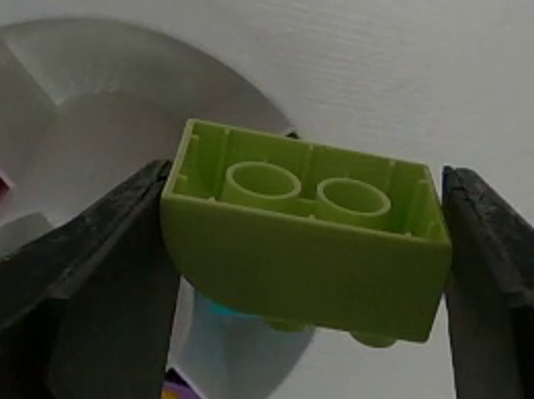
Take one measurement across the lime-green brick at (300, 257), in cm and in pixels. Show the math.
True size: about 3.1 cm
Edge pixels: (288, 321), (323, 147)
Apparent size = sqrt((323 - 288)^2 + (321 - 147)^2) = 177 px
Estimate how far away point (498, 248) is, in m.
0.100
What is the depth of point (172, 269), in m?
0.129
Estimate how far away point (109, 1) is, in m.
0.237
